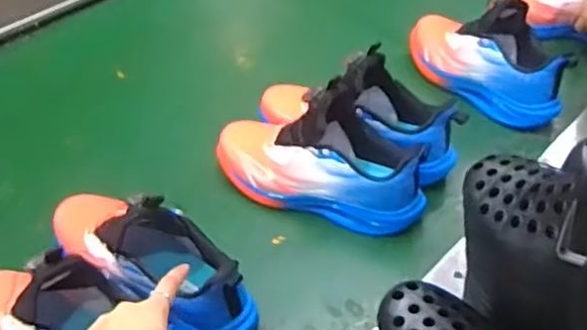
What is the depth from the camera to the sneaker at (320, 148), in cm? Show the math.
Opposite edges: (214, 153), (421, 153)
True span across the line of sight: about 25.3 cm
Span in the image = 421 - 214 = 207 px
Focal length: about 630 px
Depth = focal length * true span / span in the image = 630 * 25.3 / 207 = 77.0 cm
